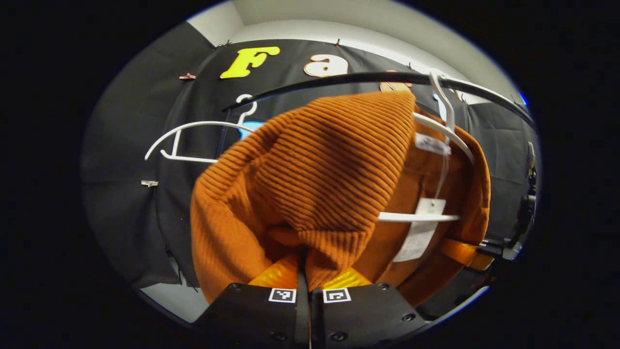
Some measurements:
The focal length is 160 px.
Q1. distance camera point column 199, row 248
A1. 85 mm.

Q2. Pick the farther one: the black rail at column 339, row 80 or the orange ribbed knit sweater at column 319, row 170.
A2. The black rail.

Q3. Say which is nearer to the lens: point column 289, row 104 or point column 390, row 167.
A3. Point column 390, row 167.

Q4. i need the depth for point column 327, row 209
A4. 76 mm.

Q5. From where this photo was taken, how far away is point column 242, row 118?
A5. 339 mm.

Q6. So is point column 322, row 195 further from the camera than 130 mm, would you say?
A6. No.

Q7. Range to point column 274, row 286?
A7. 69 mm.

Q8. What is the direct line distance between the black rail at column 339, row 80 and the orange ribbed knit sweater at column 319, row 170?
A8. 183 mm.

